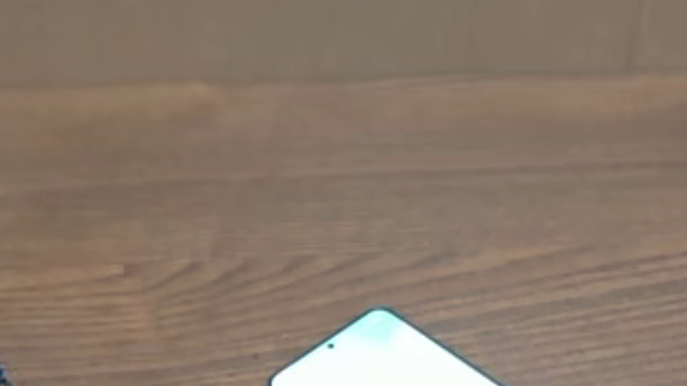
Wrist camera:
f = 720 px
From the viewpoint of this photo, the spot at pixel <420, 80> is 623 mm away.
Depth-wise, of the spot at pixel <438, 285> and the spot at pixel <272, 144>, the nearer is the spot at pixel <438, 285>.
The distance between the lens and the spot at pixel <540, 95> is 594 mm.
The real-world distance between the spot at pixel <420, 80> and the spot at pixel <405, 153> is approximately 131 mm.
The estimated distance from the spot at pixel <438, 285> to the spot at pixel <405, 45> is 292 mm.
In camera coordinates, the spot at pixel <405, 153> has a depth of 514 mm.
The estimated depth of the spot at pixel <405, 45> from the camera is 618 mm.
